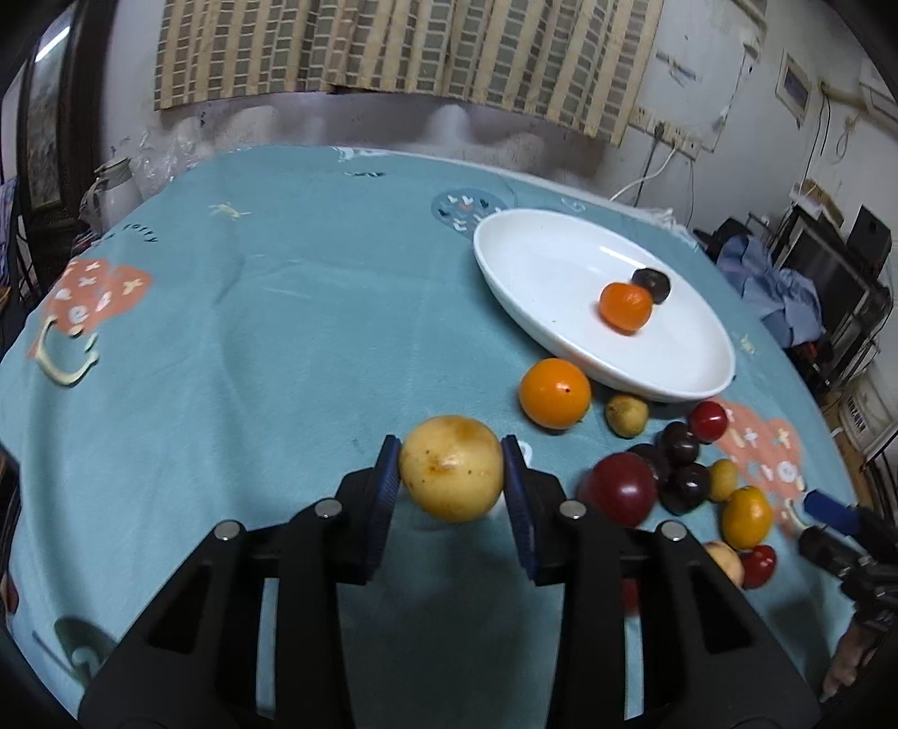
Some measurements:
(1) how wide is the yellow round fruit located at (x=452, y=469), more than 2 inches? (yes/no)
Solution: no
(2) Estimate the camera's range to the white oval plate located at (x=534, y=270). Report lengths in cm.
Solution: I'd estimate 29.4 centimeters.
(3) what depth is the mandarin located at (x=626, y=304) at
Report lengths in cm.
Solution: Maybe 24.1 centimeters.
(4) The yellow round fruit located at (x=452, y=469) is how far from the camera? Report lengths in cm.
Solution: About 9.8 centimeters from the camera.
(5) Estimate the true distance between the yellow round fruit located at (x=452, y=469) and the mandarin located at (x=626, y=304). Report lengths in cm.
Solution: 21.1 centimeters or so.
